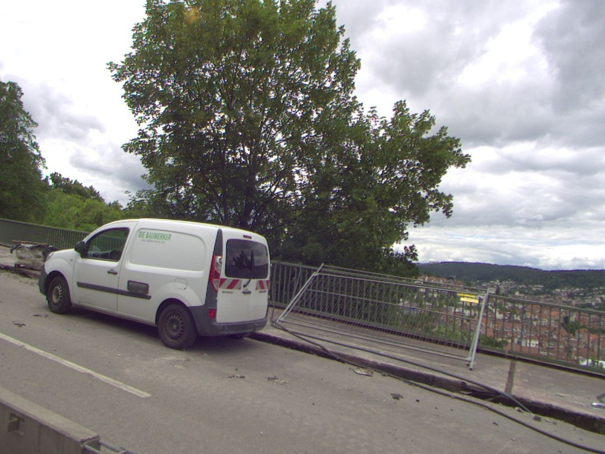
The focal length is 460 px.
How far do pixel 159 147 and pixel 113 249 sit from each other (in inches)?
399

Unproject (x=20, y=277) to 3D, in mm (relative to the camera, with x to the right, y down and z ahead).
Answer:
(-7241, 1231, 11058)

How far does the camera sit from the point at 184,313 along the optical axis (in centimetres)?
621

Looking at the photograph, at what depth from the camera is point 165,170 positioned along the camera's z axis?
1537 centimetres

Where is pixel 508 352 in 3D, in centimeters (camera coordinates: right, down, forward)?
(371, 222, 881)

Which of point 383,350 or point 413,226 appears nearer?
point 383,350

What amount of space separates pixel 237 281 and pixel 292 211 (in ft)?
31.3

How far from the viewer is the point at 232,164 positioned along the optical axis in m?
15.7

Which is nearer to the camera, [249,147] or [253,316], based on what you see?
[253,316]

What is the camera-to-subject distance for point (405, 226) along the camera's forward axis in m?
17.2

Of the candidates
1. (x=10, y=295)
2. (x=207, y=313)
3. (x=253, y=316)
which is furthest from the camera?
(x=10, y=295)

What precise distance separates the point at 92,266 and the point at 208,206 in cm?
1114

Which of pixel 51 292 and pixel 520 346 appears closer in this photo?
pixel 51 292

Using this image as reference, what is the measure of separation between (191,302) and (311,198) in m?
9.39

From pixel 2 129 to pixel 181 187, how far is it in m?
27.1

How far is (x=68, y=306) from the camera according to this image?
24.1ft

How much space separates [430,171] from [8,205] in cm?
3855

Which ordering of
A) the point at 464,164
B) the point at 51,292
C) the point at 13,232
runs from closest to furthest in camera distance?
the point at 51,292 < the point at 464,164 < the point at 13,232

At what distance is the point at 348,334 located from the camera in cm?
828

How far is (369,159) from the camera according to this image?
532 inches

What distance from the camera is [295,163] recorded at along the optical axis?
1457 centimetres

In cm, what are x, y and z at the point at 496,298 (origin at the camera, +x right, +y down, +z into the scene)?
(354, 129, 897)

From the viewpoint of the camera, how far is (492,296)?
898 cm
